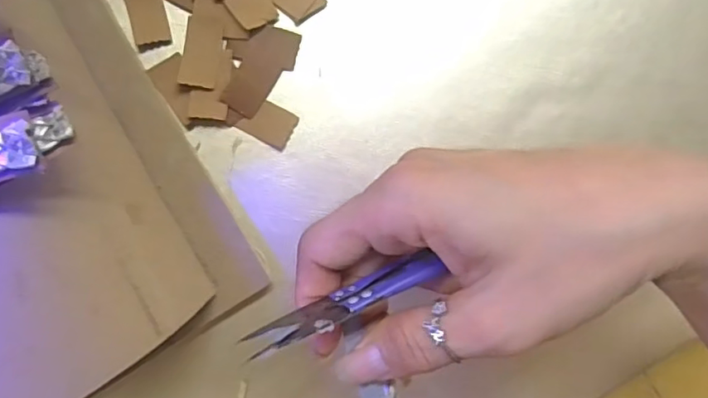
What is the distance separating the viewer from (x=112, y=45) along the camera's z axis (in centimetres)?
27.5

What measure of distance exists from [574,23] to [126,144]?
22.9 centimetres

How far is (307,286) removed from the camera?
8.23 inches

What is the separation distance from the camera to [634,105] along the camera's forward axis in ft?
0.990

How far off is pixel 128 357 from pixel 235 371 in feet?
0.287

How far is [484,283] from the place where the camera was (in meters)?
0.186

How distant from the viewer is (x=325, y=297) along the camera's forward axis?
0.210m

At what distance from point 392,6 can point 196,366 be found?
0.207m

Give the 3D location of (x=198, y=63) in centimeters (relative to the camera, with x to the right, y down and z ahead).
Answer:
(-7.9, -6.9, 28.0)

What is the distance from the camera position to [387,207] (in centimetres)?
19.0

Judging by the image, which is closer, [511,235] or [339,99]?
[511,235]

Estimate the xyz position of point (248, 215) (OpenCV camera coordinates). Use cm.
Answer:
(-5.4, 0.8, 28.6)

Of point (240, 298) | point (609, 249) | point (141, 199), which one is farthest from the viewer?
point (240, 298)

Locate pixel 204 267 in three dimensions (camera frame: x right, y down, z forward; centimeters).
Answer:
(-7.4, 3.3, 27.6)

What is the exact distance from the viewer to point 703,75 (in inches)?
12.04

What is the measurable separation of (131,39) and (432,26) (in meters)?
0.154

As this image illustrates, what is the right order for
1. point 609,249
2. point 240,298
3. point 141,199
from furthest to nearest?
point 240,298
point 141,199
point 609,249

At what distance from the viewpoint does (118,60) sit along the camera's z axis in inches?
10.80

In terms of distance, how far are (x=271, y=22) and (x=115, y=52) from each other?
8.1 centimetres

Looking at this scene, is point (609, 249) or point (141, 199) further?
point (141, 199)

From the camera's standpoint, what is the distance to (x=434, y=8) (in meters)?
0.295

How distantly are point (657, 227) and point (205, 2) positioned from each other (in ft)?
0.724
